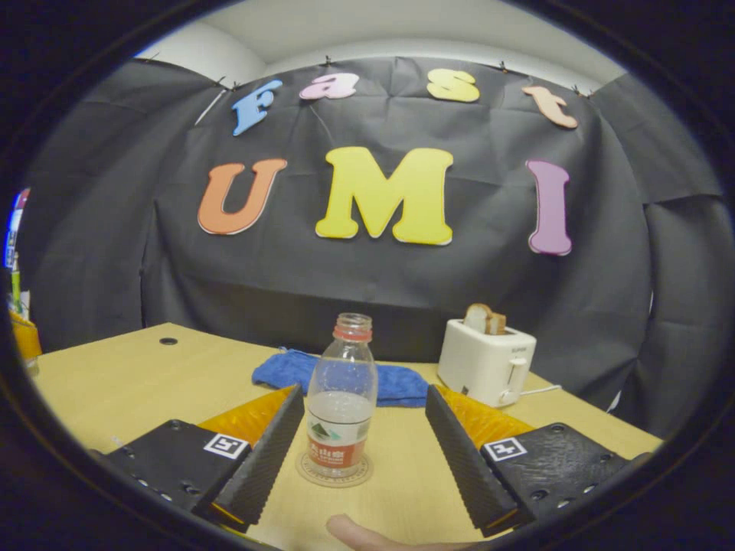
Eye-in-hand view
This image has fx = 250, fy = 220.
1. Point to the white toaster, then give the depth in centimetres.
x=485, y=361, 37.5 centimetres
